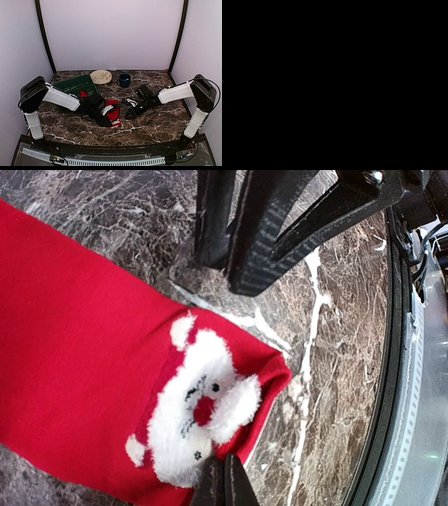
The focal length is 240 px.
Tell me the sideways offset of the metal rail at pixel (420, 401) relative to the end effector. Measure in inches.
right: 10.1 in
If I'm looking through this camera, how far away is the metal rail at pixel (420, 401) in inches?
8.9 in
